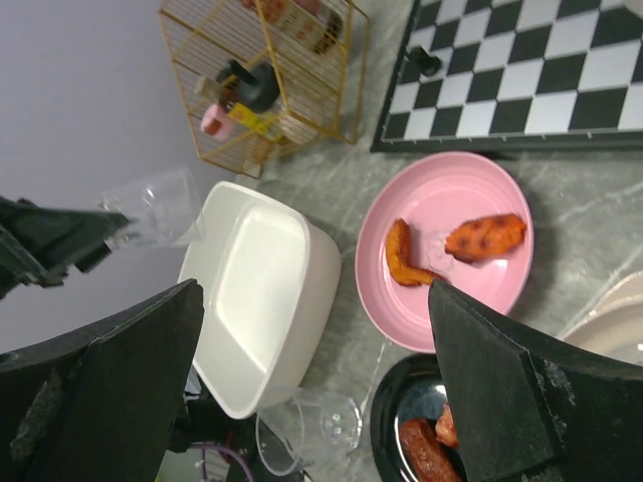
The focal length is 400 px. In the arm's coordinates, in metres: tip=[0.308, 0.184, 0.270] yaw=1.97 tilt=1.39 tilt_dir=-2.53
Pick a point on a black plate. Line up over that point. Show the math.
Black plate: pixel (412, 392)
Where the gripper would land: (565, 349)
Error right in the picture ≈ -0.145 m
Error up in the picture ≈ -0.026 m
Picture right, in the arm's axes = (cos(yaw), sin(yaw)) = (cos(1.97), sin(1.97)) = (-0.389, 0.921)
Picture up, in the arm's axes = (-sin(yaw), cos(yaw)) = (-0.921, -0.389)
Move = error right × picture right + error up × picture up = -0.145 × (-0.389, 0.921) + (-0.026) × (-0.921, -0.389) = (0.080, -0.123) m
Goal = tip + move = (0.308, 0.184) + (0.080, -0.123) = (0.388, 0.061) m
Distance to move = √(0.080² + (-0.123)²) = 0.147 m
Lined up to begin with (within 0.02 m)? 0.147 ≥ 0.02, so no
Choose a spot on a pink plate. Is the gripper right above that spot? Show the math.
Pink plate: pixel (447, 190)
Where the gripper would land: (565, 349)
Error right in the picture ≈ -0.078 m
Error up in the picture ≈ 0.171 m
Picture right, in the arm's axes = (cos(yaw), sin(yaw)) = (cos(1.97), sin(1.97)) = (-0.389, 0.921)
Picture up, in the arm's axes = (-sin(yaw), cos(yaw)) = (-0.921, -0.389)
Move = error right × picture right + error up × picture up = -0.078 × (-0.389, 0.921) + 0.171 × (-0.921, -0.389) = (-0.127, -0.138) m
Goal = tip + move = (0.308, 0.184) + (-0.127, -0.138) = (0.181, 0.046) m
Distance to move = √((-0.127)² + (-0.138)²) = 0.188 m
Lined up (within 0.02 m)? 0.188 ≥ 0.02, so no
